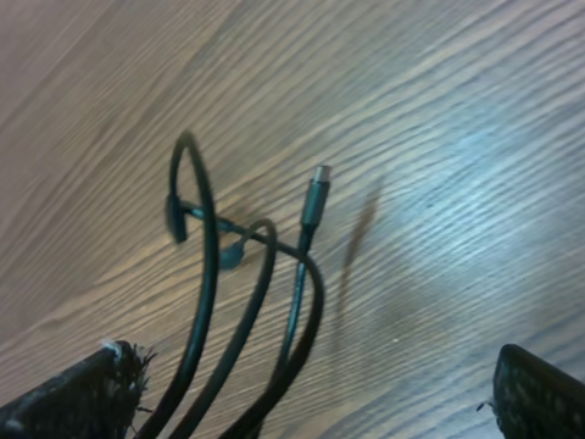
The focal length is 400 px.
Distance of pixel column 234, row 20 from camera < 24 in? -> yep
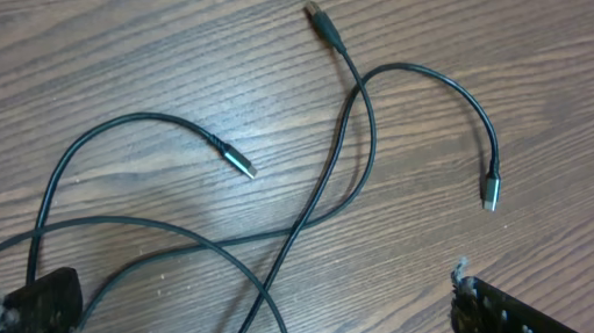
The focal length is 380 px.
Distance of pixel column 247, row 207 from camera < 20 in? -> yep
